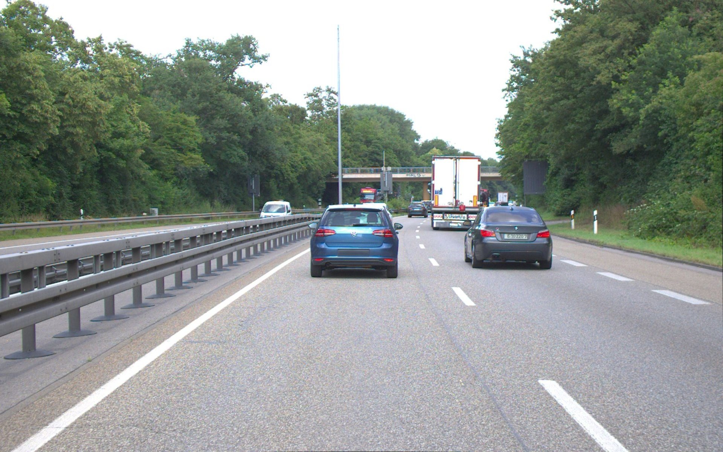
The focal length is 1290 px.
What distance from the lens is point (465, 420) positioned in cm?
911

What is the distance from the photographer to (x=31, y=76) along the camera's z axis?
6738 cm

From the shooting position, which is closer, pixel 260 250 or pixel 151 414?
pixel 151 414

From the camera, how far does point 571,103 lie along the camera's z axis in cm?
6217

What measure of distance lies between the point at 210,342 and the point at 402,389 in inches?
151

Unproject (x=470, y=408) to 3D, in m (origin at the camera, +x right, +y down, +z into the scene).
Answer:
(0.83, 1.39, 9.60)

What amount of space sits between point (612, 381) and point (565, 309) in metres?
7.54

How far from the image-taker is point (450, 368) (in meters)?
11.9

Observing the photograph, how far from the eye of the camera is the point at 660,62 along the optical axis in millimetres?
53791

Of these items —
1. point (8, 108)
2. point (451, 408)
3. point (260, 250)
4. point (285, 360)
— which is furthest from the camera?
point (8, 108)

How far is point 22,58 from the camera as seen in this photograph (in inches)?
2591

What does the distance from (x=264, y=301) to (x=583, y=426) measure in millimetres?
10747

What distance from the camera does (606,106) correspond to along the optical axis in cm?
6134

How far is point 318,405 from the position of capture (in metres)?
9.65

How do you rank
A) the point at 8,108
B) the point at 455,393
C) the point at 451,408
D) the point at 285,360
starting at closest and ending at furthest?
1. the point at 451,408
2. the point at 455,393
3. the point at 285,360
4. the point at 8,108

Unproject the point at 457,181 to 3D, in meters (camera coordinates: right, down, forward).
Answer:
(5.18, -2.10, 67.92)

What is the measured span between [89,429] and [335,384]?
2.72 m

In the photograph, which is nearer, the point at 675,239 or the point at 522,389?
the point at 522,389

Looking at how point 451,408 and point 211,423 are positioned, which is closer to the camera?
point 211,423

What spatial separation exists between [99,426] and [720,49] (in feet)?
162

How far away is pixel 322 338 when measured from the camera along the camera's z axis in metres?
14.4

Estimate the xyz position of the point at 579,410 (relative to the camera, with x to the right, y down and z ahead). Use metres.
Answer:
(1.63, 1.39, 9.54)

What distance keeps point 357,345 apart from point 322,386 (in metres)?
3.05
